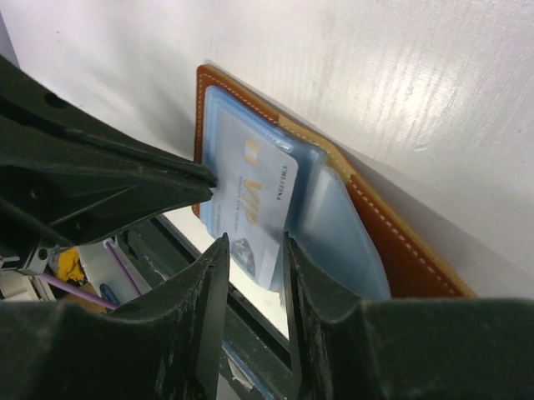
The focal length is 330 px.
Operator: How far off is the card holder located at (415, 272) from the hand's fingertips?
A. 0.032 m
B. 0.068 m
Robot: B. 0.068 m
